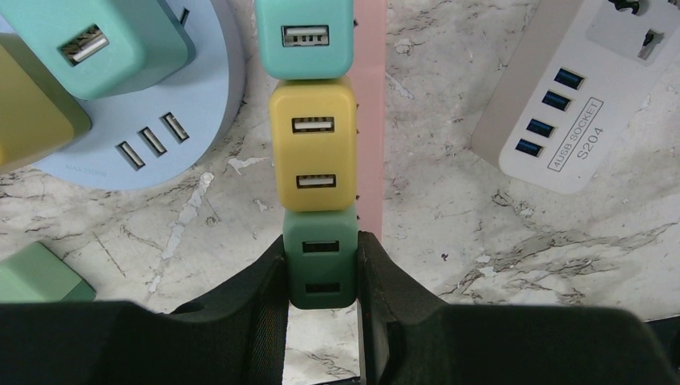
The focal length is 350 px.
Reading across the image the way English is read, which one comes earlier, the white power strip at pixel (x=596, y=52) or the pink power strip at pixel (x=366, y=72)? -> the pink power strip
If a perception system reported the white power strip at pixel (x=596, y=52)'s side relative to the gripper in the camera view without error, which side would it report, right or left? -> right
